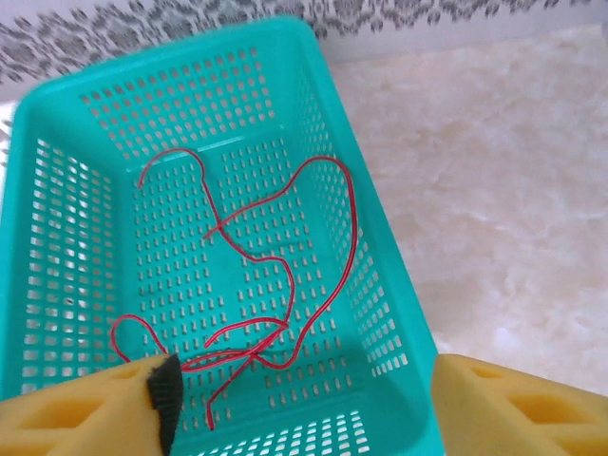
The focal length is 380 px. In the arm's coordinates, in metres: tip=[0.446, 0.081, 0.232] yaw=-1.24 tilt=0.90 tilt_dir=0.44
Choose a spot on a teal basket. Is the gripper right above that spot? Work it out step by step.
Teal basket: at (180, 47)
Spot straight below the gripper: (342, 396)
Offset right in the picture ≈ -0.120 m
Offset up in the picture ≈ 0.275 m
Picture right, in the arm's axes = (cos(yaw), sin(yaw)) = (cos(-1.24), sin(-1.24)) = (0.325, -0.946)
Picture up, in the arm's axes = (-sin(yaw), cos(yaw)) = (0.946, 0.325)
Move = offset right × picture right + offset up × picture up = -0.120 × (0.325, -0.946) + 0.275 × (0.946, 0.325) = (0.221, 0.203) m
New position = tip + move = (0.446, 0.081) + (0.221, 0.203) = (0.667, 0.284) m
Distance to move = √(0.221² + 0.203²) = 0.300 m
Lined up (within 0.02 m)? 0.300 ≥ 0.02, so no
